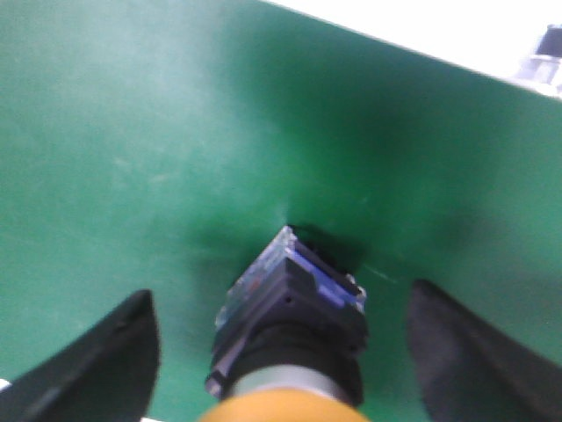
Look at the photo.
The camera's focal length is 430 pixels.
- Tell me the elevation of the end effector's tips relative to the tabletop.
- 1.1 inches
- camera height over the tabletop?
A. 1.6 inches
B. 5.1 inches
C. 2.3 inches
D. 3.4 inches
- B
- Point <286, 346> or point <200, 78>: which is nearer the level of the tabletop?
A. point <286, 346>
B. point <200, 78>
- B
